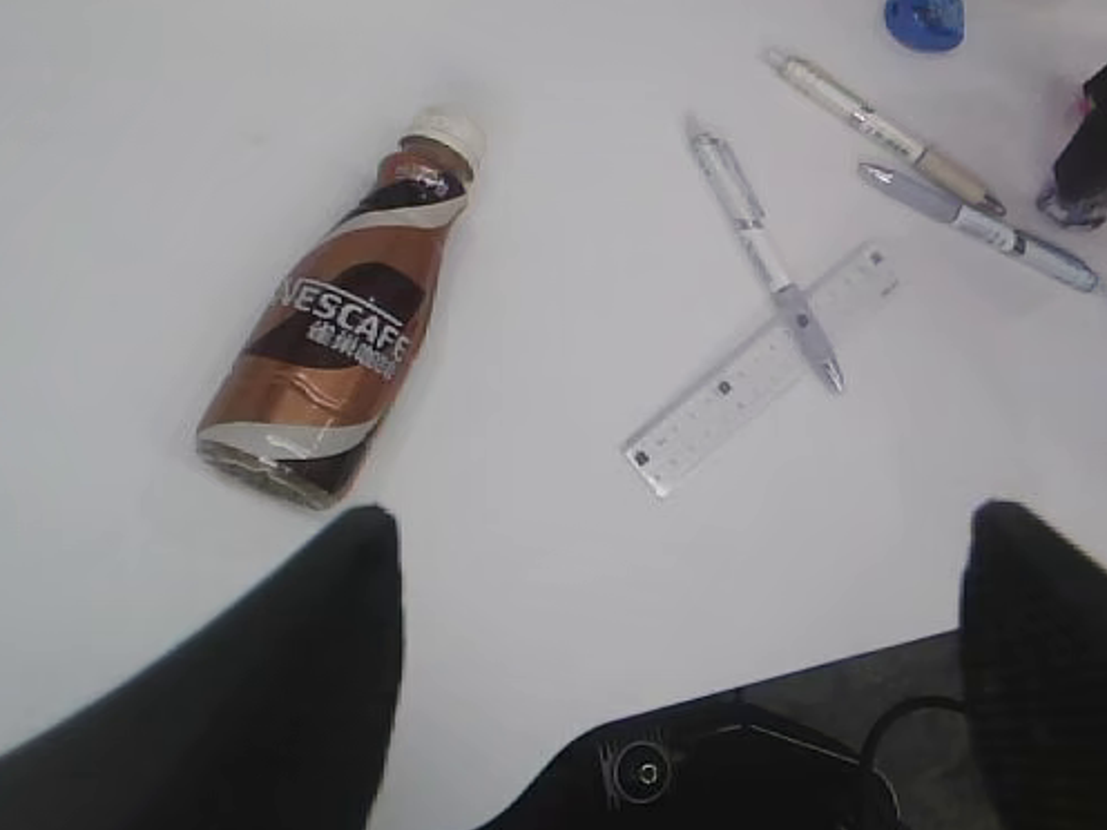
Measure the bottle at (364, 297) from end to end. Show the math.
Real span ≈ 16.5 cm
Edges: (257, 485), (466, 119)
Span in pixels = √((466 - 257)² + (485 - 119)²) = 421 px
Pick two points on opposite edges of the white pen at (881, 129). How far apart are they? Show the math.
Real span ≈ 14.7 cm
Edges: (768, 51), (1003, 214)
Span in pixels = √((1003 - 768)² + (214 - 51)²) = 286 px
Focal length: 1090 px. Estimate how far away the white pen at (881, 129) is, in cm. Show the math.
Distance from the camera = focal length × real span / span in pixels = 1090 × 14.7 / 286 = 56.0 cm
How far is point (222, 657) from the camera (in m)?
0.09
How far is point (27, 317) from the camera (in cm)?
41.9
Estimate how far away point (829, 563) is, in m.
0.49
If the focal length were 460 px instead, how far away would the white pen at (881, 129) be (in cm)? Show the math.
Distance from the camera = focal length × real span / span in pixels = 460 × 14.7 / 286 = 23.6 cm
